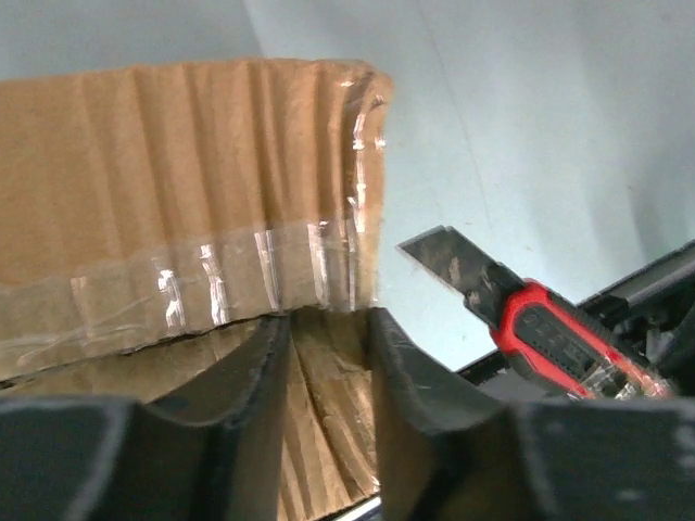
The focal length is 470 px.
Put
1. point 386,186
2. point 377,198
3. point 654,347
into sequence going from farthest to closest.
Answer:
point 654,347, point 386,186, point 377,198

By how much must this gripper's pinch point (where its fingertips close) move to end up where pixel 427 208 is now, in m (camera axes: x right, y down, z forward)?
(0.067, -0.058, 0.217)

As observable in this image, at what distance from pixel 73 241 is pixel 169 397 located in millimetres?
54

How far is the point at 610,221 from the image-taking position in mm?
426

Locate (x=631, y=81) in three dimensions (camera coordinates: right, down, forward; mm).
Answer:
(249, -157, 410)

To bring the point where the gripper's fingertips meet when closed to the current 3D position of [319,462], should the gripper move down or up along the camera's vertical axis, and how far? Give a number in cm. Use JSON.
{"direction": "down", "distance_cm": 4.2}

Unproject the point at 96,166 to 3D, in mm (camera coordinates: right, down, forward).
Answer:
(-59, -22, 107)

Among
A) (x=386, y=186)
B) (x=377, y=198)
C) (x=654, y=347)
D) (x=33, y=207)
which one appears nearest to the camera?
(x=33, y=207)

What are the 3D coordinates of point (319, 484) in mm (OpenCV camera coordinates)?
(-8, 67, 140)

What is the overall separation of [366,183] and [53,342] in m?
0.09

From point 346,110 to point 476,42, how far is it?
0.945 feet

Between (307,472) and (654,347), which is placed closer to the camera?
(307,472)

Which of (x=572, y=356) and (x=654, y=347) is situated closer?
(x=572, y=356)

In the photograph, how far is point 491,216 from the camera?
0.39 metres

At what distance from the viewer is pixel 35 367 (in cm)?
10.9

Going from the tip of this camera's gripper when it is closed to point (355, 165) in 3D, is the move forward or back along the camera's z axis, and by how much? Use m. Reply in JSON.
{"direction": "back", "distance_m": 0.027}

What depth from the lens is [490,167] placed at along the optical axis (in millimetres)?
379

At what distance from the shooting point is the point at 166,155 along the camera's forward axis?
0.11m

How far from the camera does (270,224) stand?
0.399 feet

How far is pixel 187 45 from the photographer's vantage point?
298 millimetres

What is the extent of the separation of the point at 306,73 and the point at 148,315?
0.07m

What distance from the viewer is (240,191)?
0.387 ft

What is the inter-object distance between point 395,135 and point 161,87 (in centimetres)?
25.9

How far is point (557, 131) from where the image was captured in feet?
1.29

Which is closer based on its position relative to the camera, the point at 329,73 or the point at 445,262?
the point at 329,73

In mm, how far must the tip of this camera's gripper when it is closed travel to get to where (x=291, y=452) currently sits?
42
